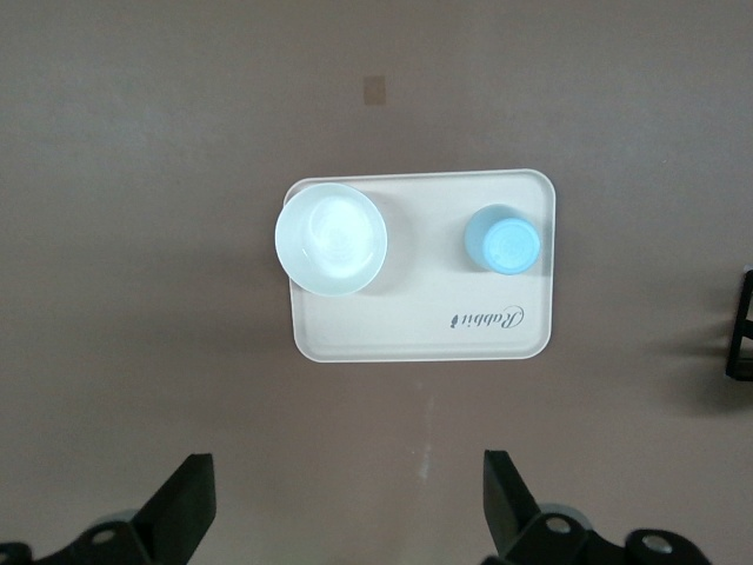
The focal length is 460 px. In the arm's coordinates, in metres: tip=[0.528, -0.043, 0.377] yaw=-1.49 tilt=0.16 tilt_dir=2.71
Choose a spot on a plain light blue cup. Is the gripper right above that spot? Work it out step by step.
Plain light blue cup: pixel (502, 244)
Going straight down, the gripper lands at: (397, 265)
Gap right in the picture ~ 0.103 m
Gap up in the picture ~ 0.038 m
Picture right, in the arm's axes = (cos(yaw), sin(yaw)) = (cos(-1.49), sin(-1.49)) = (0.081, -0.997)
Picture up, in the arm's axes = (-sin(yaw), cos(yaw)) = (0.997, 0.081)
Move = gap right * picture right + gap up * picture up = 0.103 * (0.081, -0.997) + 0.038 * (0.997, 0.081) = (0.046, -0.100) m
New position = tip + move = (0.528, -0.043) + (0.046, -0.100) = (0.574, -0.143) m
Distance to move = sqrt(0.046**2 + (-0.100)**2) = 0.110 m
Lined up (within 0.02 m)? 0.110 >= 0.02, so no
